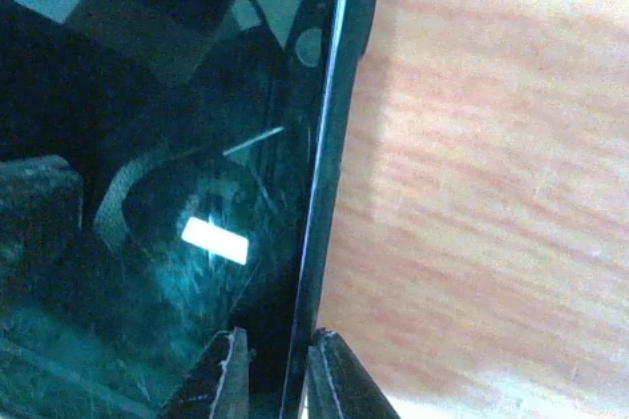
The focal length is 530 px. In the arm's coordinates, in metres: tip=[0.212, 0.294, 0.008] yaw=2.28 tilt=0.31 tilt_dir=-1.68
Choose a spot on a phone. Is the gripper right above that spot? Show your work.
Phone: pixel (154, 21)
Going straight down, the gripper lands at: (277, 359)
Error right in the picture ≈ -0.019 m
Error up in the picture ≈ 0.060 m
Picture right, in the arm's axes = (cos(yaw), sin(yaw)) = (cos(2.28), sin(2.28)) = (-0.651, 0.759)
Picture up, in the arm's axes = (-sin(yaw), cos(yaw)) = (-0.759, -0.651)
Move = error right * picture right + error up * picture up = -0.019 * (-0.651, 0.759) + 0.060 * (-0.759, -0.651) = (-0.033, -0.053) m
Target = tip + move = (0.212, 0.294) + (-0.033, -0.053) = (0.179, 0.241) m
Distance to move = sqrt((-0.033)^2 + (-0.053)^2) = 0.062 m
Lined up (within 0.02 m)? 0.062 >= 0.02, so no
